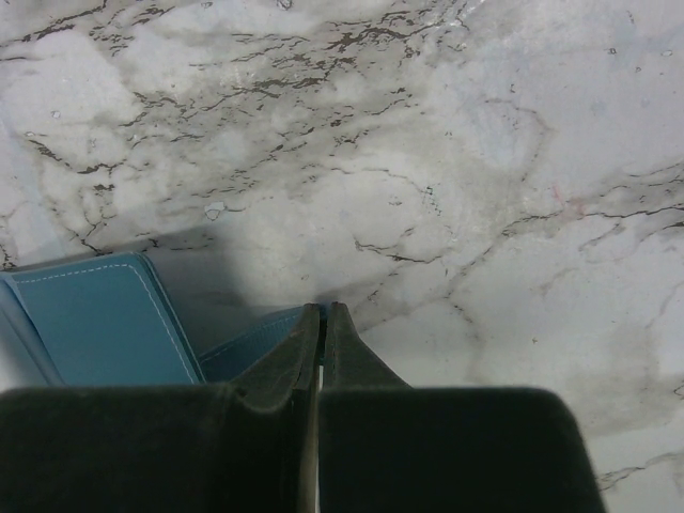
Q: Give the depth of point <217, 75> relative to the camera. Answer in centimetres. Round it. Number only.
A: 13
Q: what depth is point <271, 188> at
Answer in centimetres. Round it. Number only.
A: 14
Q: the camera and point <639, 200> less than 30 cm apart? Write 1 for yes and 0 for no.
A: 1
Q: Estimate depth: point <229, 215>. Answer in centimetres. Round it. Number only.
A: 14
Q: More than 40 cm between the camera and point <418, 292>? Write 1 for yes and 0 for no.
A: 0
